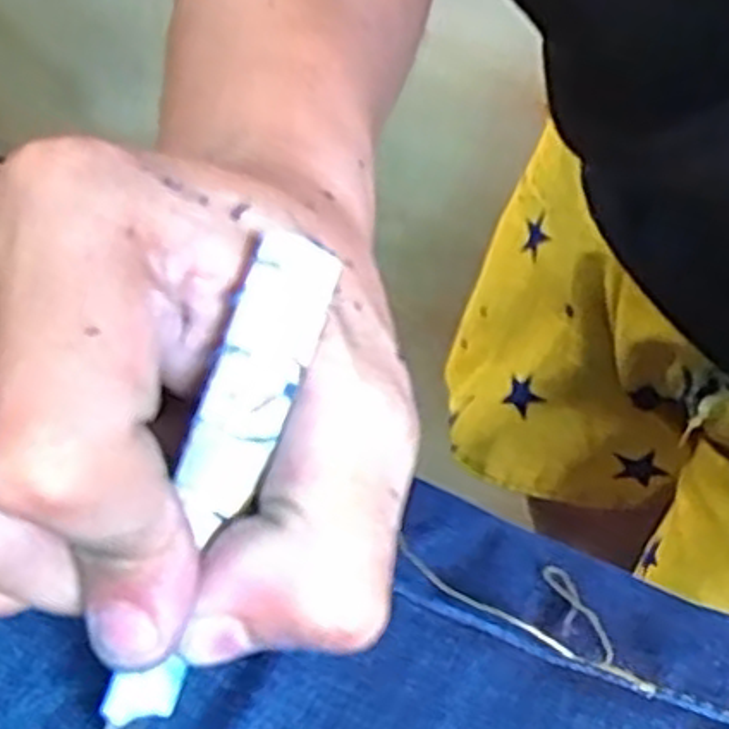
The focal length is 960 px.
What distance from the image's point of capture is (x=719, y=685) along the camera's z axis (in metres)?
0.188

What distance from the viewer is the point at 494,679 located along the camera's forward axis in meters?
0.182

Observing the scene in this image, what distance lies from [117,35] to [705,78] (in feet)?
2.976

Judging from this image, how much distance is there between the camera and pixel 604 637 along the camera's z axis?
0.190 meters

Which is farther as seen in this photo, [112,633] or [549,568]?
[549,568]

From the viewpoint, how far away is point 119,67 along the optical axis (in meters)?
1.076

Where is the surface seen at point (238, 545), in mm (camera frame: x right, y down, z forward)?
(-20, 29, 149)

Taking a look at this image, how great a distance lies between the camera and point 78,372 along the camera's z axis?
0.412ft

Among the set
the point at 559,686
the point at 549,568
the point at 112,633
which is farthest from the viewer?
the point at 549,568

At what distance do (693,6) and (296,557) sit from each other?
0.189 meters

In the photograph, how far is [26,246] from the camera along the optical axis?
13.6 centimetres

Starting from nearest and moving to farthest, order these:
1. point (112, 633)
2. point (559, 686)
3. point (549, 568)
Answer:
point (112, 633), point (559, 686), point (549, 568)

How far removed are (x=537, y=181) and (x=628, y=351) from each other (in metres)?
0.123

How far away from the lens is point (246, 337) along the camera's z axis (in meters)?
0.154

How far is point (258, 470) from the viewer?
16.0cm

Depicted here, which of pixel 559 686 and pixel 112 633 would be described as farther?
pixel 559 686

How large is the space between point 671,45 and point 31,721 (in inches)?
9.10

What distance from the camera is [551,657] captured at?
7.41 inches

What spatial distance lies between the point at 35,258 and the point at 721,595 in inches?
16.34

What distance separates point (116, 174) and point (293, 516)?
0.193ft

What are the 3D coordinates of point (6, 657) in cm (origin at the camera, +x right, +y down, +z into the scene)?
(-6.7, 5.5, 16.8)

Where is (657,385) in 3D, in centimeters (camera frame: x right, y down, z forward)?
(14.2, 1.3, 50.5)

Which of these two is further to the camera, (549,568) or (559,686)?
(549,568)
